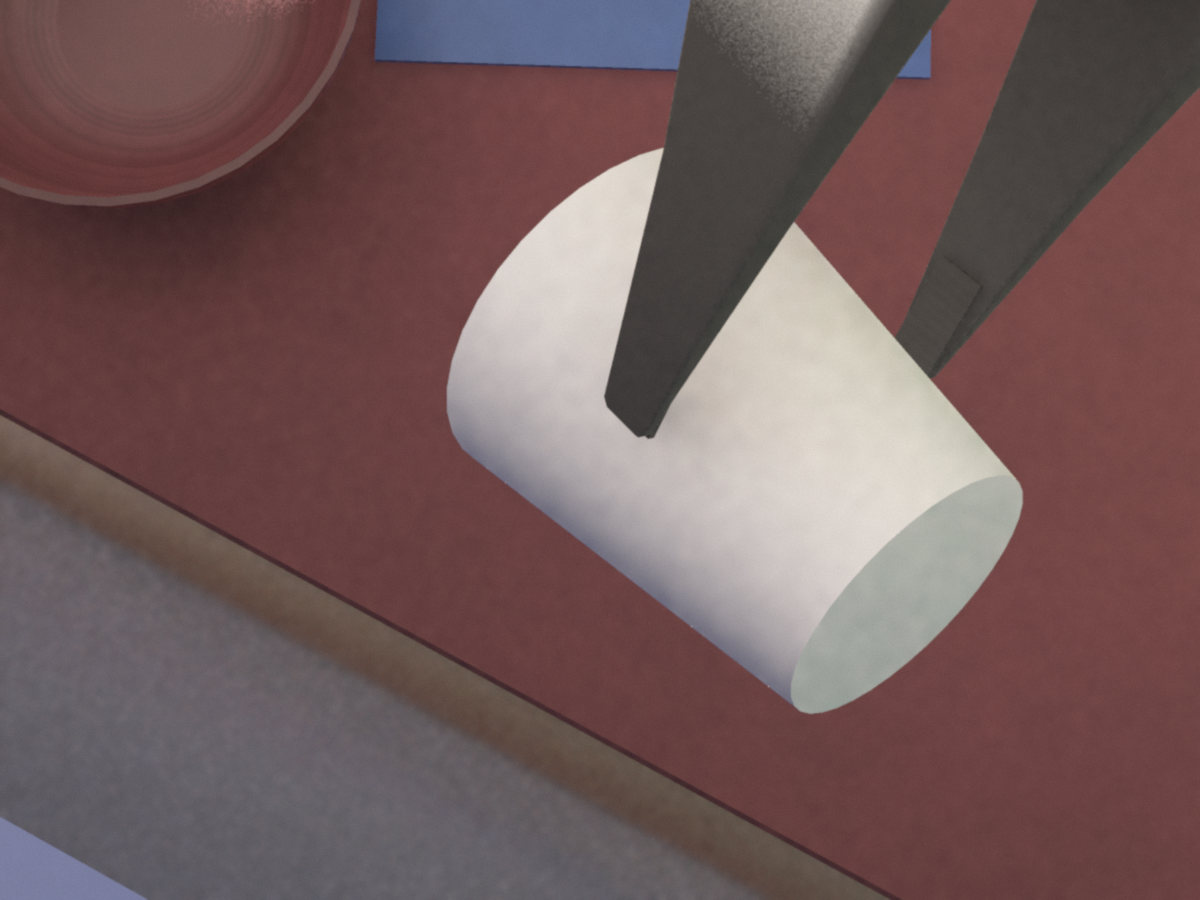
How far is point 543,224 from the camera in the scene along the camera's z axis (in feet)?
1.166

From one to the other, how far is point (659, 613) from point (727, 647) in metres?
0.263

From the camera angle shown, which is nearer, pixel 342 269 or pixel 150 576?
pixel 150 576

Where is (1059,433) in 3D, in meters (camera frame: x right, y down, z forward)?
(0.164, -0.006, 0.619)

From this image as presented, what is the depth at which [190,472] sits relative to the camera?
2.027 feet

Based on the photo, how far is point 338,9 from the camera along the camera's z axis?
605 millimetres

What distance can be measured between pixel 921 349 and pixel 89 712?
20.5 cm

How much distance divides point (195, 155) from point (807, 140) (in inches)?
15.20

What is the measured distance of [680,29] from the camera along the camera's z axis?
636 mm

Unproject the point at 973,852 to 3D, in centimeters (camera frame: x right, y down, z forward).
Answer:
(12.9, 13.9, 60.1)

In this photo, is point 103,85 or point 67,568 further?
point 103,85

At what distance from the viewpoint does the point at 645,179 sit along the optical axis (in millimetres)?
359

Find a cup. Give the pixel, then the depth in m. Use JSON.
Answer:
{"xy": [753, 463], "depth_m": 0.332}

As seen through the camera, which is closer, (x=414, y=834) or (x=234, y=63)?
(x=414, y=834)

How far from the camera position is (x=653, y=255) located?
311mm

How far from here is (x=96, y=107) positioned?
63.0 centimetres

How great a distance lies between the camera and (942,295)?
386 millimetres

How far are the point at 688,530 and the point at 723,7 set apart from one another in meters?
0.104
